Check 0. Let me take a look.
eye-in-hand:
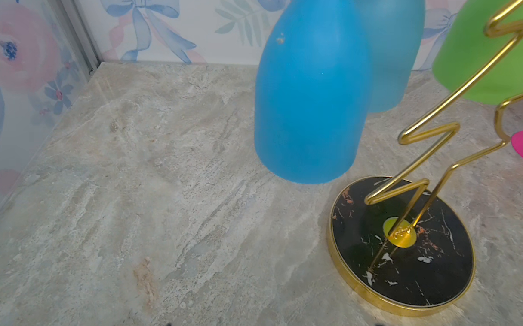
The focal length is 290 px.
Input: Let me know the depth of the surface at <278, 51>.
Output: 0.163 metres
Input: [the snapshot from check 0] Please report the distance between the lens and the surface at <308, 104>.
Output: 0.165 metres
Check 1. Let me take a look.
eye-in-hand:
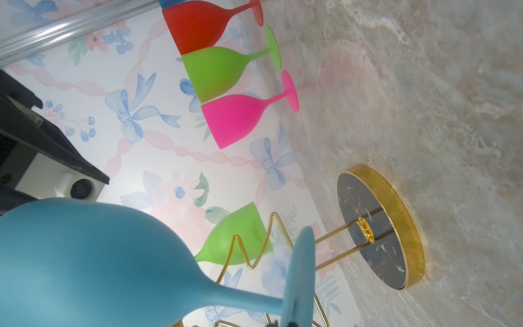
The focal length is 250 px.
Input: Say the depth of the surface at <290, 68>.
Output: 0.457 metres
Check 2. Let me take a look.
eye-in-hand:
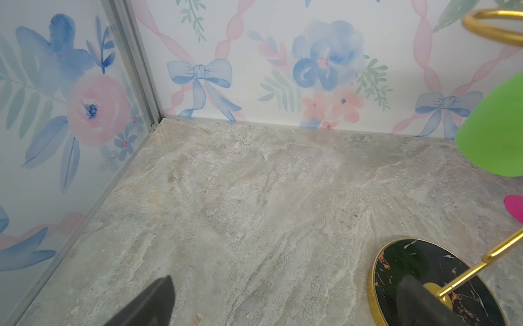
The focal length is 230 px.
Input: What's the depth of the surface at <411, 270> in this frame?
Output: 0.294 metres
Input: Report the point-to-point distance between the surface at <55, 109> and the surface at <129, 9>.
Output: 0.221 metres
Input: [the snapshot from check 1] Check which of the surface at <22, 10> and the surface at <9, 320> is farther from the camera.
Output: the surface at <22, 10>
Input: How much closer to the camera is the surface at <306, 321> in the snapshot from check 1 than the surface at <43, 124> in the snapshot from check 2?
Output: 0.241 metres
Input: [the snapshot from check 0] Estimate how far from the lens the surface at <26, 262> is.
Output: 0.318 metres
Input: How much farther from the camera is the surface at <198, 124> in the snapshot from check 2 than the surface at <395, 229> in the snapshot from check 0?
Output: 0.262 metres
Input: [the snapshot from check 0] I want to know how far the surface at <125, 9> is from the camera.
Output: 0.546 metres
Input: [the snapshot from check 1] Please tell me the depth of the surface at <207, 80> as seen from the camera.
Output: 0.476 metres
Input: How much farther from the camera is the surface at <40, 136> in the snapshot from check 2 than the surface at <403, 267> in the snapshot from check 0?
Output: 0.070 metres
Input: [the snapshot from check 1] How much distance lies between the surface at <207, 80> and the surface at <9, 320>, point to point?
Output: 0.409 metres
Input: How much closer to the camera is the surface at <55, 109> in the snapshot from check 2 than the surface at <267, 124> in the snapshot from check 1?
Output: 0.357 metres
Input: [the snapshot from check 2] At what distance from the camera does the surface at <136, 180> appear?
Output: 0.438 metres
